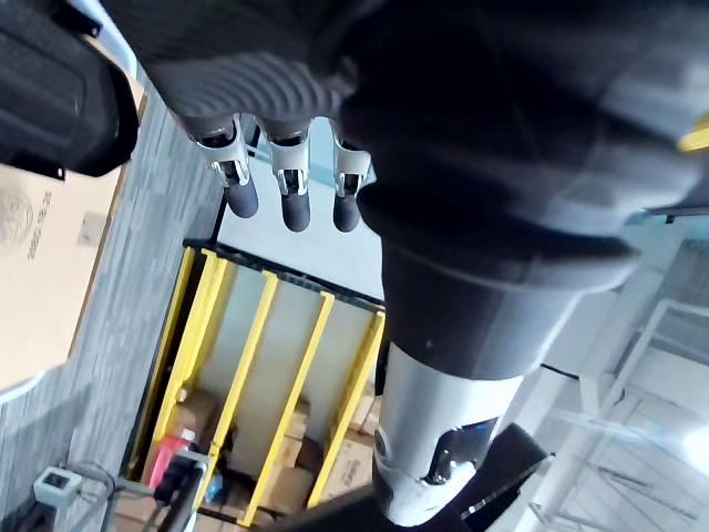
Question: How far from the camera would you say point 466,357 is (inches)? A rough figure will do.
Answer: The camera is 3 in from point 466,357.

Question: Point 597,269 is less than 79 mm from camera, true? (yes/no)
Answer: yes

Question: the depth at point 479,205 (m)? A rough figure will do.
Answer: Around 0.06 m.

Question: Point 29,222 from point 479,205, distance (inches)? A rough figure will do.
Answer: About 17 in, straight-line.

